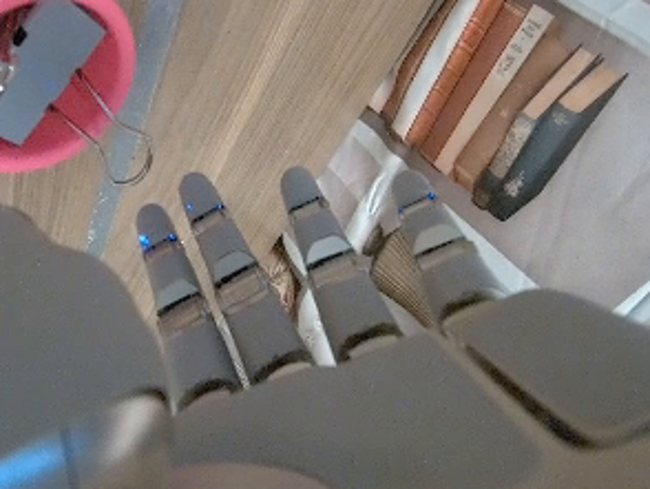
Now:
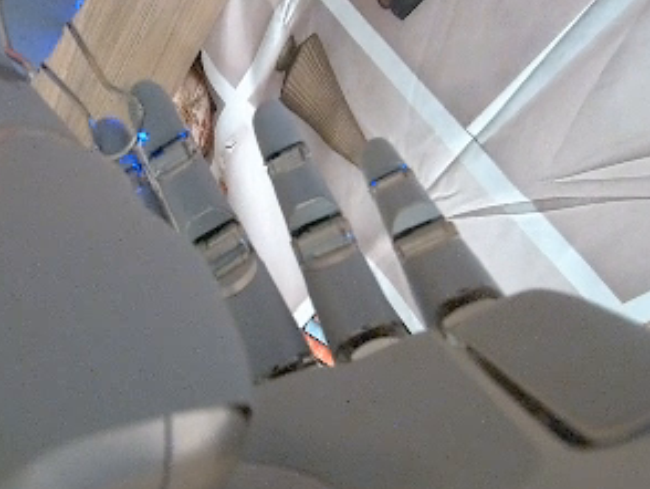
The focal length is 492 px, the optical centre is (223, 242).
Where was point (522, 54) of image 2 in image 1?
[647, 262]
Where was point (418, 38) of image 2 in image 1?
[523, 239]
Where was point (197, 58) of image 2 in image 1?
[279, 240]
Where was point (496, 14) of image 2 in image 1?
[610, 224]
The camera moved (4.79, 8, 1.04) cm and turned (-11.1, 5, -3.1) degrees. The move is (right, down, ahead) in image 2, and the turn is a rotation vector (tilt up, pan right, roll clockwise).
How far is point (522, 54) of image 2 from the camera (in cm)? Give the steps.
In image 1: (647, 262)
Lens distortion: small, but non-square pixels can throw off triangulation
Estimated depth ≈ 33.7 cm
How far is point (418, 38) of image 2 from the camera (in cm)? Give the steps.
In image 1: (523, 239)
Lens distortion: small, but non-square pixels can throw off triangulation
Estimated depth ≈ 38.2 cm
